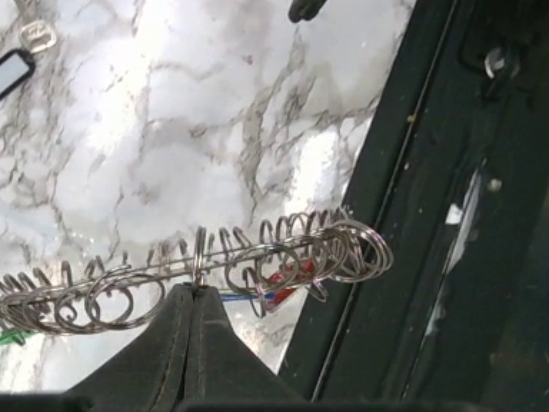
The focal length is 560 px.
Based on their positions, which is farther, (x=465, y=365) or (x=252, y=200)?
(x=465, y=365)

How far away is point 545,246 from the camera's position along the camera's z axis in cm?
48.0

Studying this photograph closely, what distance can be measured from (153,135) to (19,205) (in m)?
0.109

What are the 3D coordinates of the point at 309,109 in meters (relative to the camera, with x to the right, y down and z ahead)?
(0.026, -0.075, 0.443)

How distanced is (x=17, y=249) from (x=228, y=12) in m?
0.237

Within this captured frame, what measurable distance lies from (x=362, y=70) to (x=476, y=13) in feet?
0.363

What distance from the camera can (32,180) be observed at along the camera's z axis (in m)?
0.388

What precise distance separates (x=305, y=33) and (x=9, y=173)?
9.77 inches

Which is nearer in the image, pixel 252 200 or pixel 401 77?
pixel 252 200

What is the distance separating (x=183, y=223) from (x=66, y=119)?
4.50 inches

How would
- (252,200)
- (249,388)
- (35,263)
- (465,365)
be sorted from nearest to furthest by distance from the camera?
(249,388) → (35,263) → (252,200) → (465,365)

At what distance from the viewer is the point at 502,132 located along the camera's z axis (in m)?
0.479

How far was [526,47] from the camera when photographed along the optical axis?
0.485m

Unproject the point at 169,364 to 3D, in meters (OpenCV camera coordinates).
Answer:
(-0.017, 0.026, 0.089)

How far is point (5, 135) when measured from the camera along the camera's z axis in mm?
385

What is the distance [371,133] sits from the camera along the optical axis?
1.500 ft

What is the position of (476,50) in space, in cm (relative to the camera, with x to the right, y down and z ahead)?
(16.4, -12.6, 47.7)

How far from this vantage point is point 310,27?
1.472 feet

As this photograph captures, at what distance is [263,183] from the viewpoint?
1.408 ft

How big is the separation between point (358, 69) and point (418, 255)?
6.09 inches

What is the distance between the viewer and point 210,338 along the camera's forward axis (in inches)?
3.98

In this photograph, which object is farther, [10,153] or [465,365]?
[465,365]

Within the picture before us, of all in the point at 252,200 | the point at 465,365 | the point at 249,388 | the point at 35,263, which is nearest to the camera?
the point at 249,388
